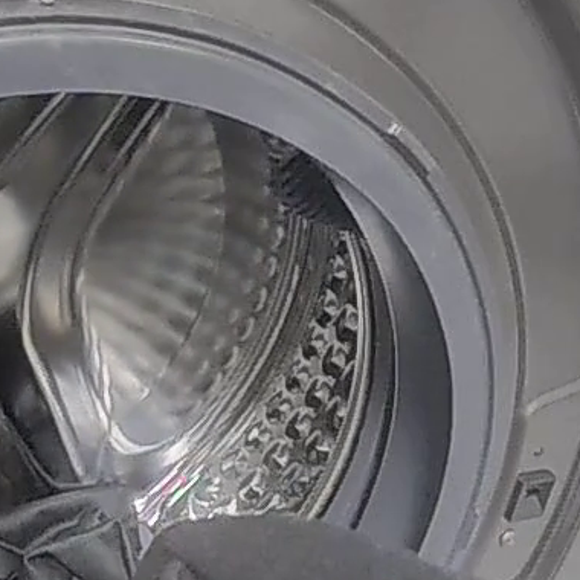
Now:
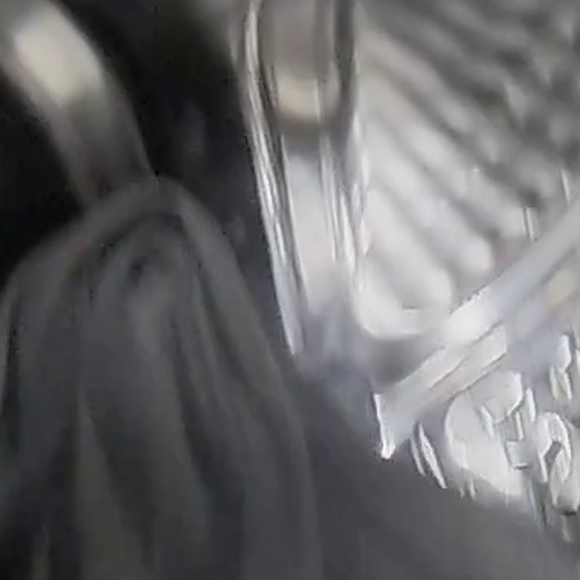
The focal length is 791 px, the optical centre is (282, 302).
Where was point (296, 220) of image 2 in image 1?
[66, 399]
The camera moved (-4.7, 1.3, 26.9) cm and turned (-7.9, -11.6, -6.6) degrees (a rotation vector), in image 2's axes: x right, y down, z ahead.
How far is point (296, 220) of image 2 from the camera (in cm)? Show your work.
Match in image 1: (66, 399)
Lens distortion: too large to triangulate
Estimated depth: about 27.5 cm
